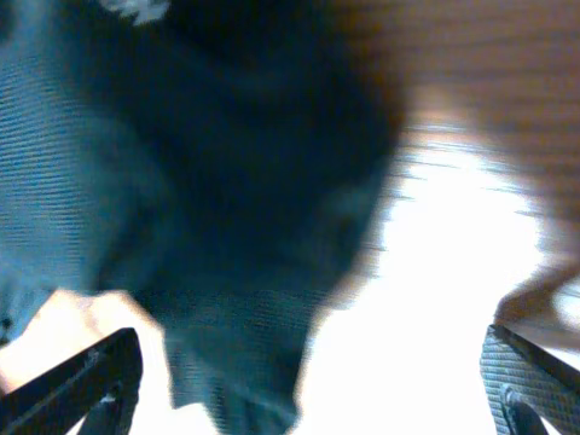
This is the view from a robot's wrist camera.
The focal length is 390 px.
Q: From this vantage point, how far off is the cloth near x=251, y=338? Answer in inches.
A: 3.2 in
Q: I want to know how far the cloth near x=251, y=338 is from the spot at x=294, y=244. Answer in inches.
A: 0.8 in
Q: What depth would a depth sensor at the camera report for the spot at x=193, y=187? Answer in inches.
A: 2.8 in
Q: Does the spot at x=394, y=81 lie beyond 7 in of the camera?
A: No
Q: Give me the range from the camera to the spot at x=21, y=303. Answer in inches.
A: 10.4 in
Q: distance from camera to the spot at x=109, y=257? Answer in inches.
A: 2.9 in
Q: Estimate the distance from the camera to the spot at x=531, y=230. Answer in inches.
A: 3.3 in
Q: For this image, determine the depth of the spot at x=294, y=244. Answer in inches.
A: 3.1 in
